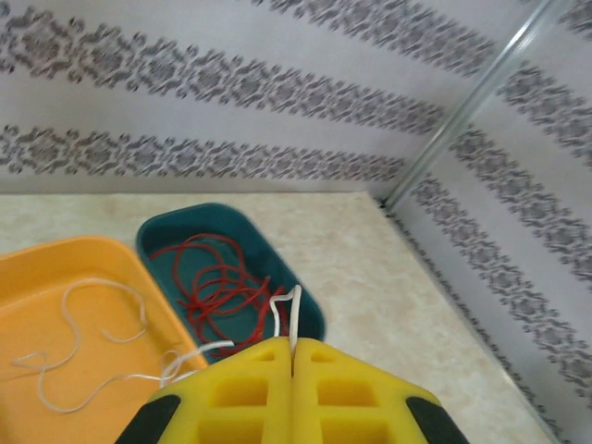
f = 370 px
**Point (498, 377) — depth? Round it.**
I'd say 24 inches.

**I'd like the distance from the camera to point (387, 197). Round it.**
It's about 35 inches away.

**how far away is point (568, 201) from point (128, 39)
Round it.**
It's about 27 inches.

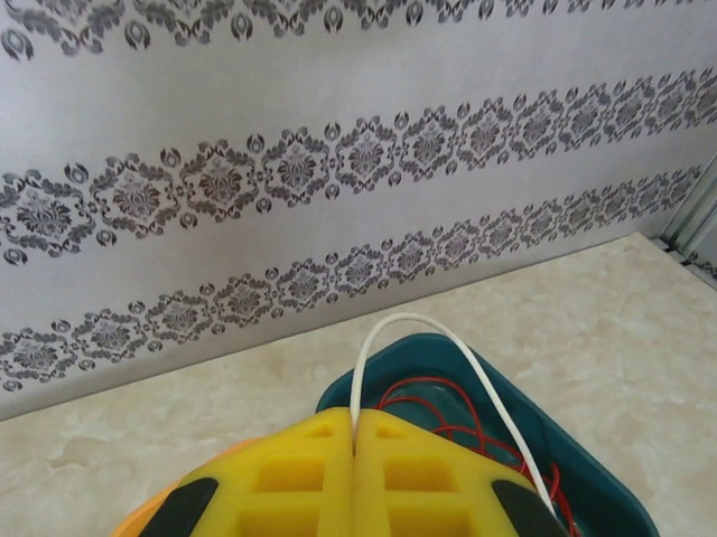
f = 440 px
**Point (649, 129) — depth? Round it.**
I'd say 19 inches.

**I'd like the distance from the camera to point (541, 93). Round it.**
It's about 15 inches away.

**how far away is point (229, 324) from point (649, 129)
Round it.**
It's about 20 inches.

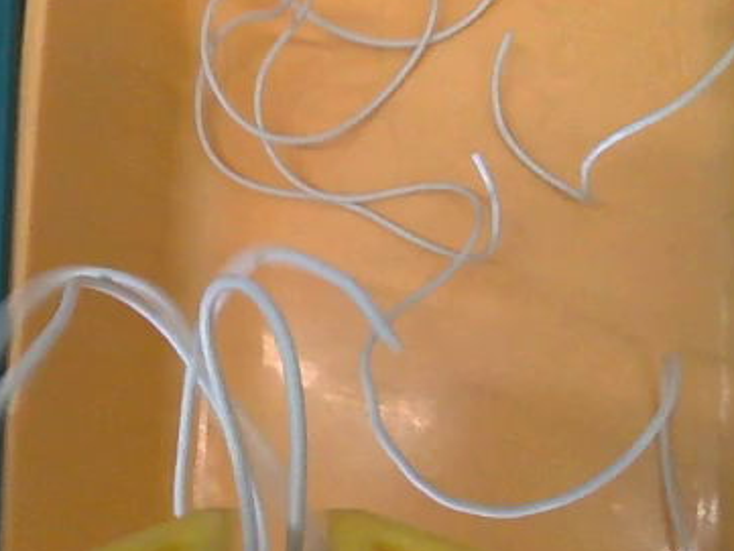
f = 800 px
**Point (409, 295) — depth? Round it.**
I'd say 8 inches.

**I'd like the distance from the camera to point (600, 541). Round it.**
It's about 7 inches away.

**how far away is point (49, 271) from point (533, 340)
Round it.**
It's about 4 inches.

